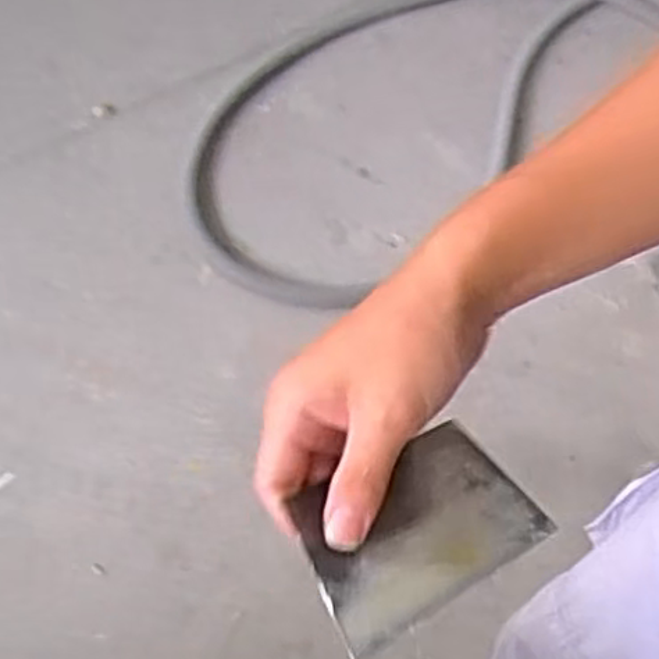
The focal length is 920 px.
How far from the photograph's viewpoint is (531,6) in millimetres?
1773

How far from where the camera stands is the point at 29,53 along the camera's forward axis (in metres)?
1.704

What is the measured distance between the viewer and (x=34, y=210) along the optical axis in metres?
1.520

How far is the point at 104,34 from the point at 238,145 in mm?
350

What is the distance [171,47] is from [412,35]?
17.42 inches

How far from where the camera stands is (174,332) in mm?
1382

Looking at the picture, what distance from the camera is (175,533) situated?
122.7cm

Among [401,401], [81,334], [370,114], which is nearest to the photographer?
[401,401]

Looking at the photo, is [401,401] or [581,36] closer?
[401,401]

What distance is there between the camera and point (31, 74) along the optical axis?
168.0cm

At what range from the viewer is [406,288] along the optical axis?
0.389 m

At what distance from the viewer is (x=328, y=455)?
410mm

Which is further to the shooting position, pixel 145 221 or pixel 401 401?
pixel 145 221

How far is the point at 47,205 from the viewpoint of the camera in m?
1.526

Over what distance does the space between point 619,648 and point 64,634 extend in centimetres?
75.6

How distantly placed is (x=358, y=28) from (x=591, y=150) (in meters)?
1.415

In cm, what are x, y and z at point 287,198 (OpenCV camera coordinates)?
(-7.0, -21.6, 151.1)

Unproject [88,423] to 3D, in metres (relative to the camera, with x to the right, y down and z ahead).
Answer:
(-0.351, 0.136, 1.319)

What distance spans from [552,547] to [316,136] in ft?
2.533

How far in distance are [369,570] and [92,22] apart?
1.544m

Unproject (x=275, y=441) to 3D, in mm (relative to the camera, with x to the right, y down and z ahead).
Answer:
(-23, 48, 395)

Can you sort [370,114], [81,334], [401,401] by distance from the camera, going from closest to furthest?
[401,401] → [81,334] → [370,114]

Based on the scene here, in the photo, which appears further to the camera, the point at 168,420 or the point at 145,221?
the point at 145,221
